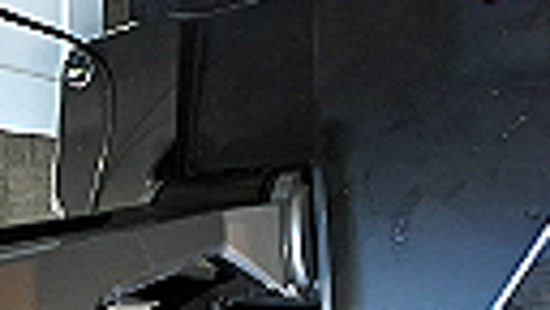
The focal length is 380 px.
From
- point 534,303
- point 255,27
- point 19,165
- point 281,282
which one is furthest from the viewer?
point 19,165

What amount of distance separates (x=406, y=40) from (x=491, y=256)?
0.227m

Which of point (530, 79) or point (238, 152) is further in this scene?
point (238, 152)

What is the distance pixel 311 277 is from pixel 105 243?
0.244m

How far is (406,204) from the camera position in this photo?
39.0cm

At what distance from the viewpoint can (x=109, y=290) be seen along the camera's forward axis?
16.0 centimetres

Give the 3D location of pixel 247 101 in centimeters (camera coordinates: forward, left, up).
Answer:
(50.3, 3.8, 7.1)

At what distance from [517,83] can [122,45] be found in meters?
0.497

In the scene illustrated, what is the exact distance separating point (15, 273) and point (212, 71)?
0.443m

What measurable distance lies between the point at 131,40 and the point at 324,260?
419mm

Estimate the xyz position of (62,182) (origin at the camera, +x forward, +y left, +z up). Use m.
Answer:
(0.552, 0.333, -0.043)

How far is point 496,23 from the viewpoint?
392mm

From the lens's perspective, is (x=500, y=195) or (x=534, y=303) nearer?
(x=500, y=195)

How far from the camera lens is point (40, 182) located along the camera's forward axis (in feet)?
3.117

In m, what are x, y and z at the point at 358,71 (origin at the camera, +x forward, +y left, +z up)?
(0.430, -0.090, 0.092)

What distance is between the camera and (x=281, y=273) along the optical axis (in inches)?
12.59

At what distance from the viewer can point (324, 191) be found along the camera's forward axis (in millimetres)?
379

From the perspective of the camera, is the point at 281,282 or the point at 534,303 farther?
the point at 534,303

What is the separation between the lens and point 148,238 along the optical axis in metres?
0.186

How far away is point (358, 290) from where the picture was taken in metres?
0.387

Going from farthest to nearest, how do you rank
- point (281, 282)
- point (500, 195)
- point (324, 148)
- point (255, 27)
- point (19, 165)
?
point (19, 165), point (255, 27), point (324, 148), point (500, 195), point (281, 282)

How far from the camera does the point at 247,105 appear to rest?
1.645 ft

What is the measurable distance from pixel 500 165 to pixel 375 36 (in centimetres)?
18.0
